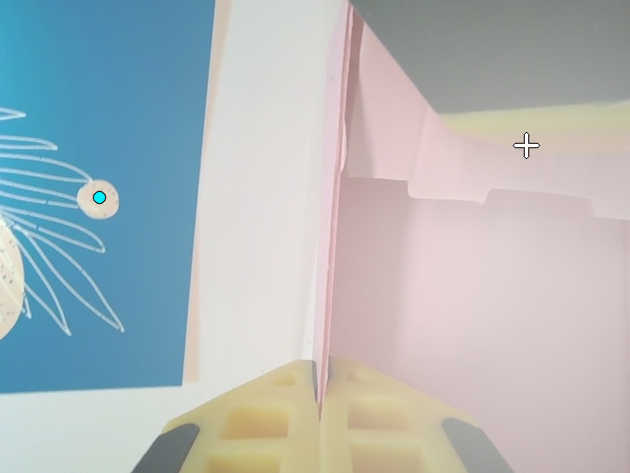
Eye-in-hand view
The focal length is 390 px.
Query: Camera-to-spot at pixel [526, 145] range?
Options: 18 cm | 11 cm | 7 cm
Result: 7 cm
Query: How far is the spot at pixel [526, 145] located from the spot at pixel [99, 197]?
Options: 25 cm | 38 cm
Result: 38 cm
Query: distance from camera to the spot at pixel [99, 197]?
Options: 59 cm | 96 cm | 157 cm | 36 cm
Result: 36 cm
